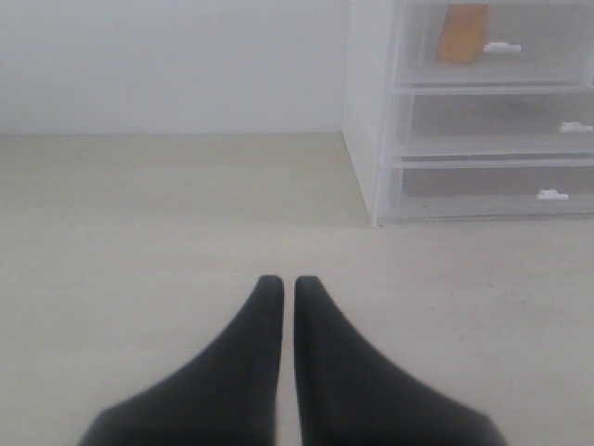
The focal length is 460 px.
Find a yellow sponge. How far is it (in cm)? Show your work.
Position in the image: (461, 34)
Endpoints: (442, 32), (486, 35)
Apparent size = √((486 − 442)² + (35 − 32)²) = 44 px
Physical size ≈ 3.8 cm
Distance from the camera = focal length × physical size ÷ apparent size = 460 × 3.8 ÷ 44 = 39.7 cm
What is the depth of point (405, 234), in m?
0.481
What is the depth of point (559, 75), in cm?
41.3
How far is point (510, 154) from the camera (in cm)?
45.3
